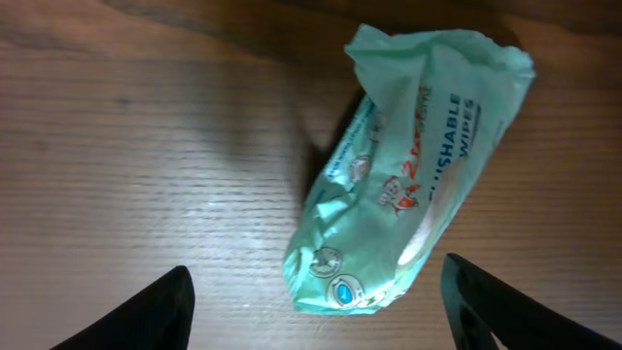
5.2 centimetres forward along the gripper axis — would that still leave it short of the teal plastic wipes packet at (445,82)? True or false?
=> False
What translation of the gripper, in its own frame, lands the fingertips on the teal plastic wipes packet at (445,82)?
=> Right by 1.6 inches, up by 2.2 inches, forward by 1.1 inches
